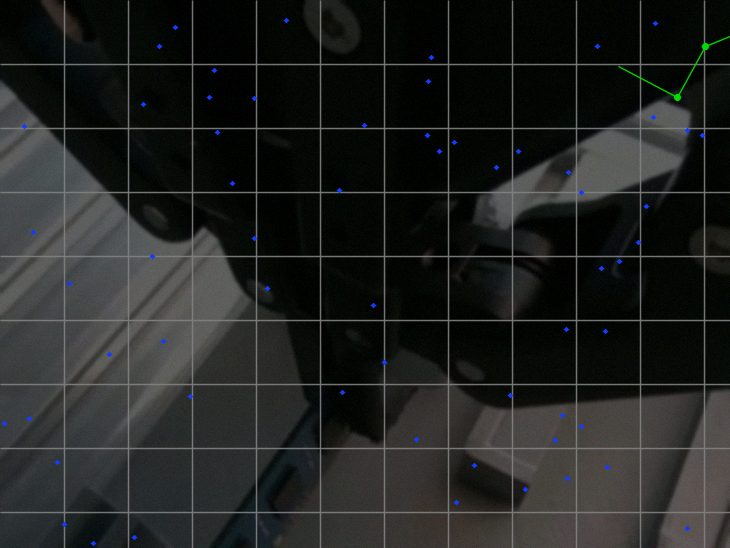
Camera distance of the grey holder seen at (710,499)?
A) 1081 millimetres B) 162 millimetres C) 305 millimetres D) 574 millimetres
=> B
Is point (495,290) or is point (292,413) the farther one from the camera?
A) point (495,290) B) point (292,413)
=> B
